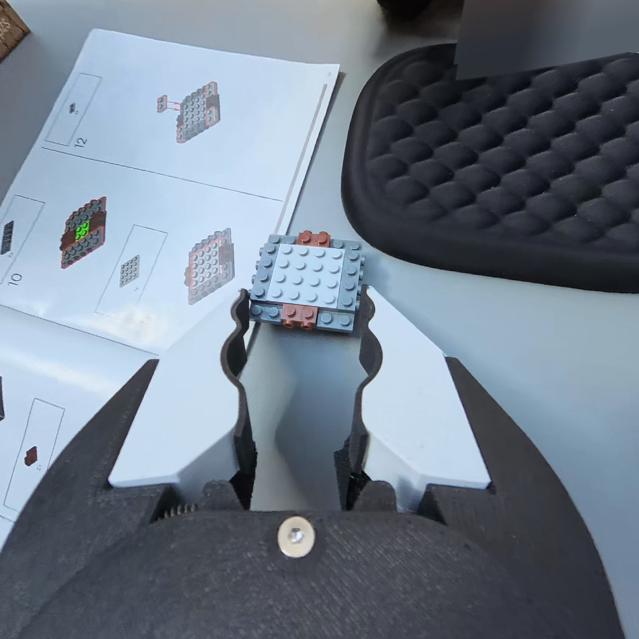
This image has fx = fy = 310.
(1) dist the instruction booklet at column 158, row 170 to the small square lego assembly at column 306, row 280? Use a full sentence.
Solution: The actual distance between the instruction booklet at column 158, row 170 and the small square lego assembly at column 306, row 280 is close to 12.1 centimetres.
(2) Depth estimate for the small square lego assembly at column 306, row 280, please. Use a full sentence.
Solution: From the lens, the small square lego assembly at column 306, row 280 is about 14.8 centimetres away.
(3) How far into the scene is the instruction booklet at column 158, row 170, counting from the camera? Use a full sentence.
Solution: The distance between the lens and the instruction booklet at column 158, row 170 is 18.5 centimetres.
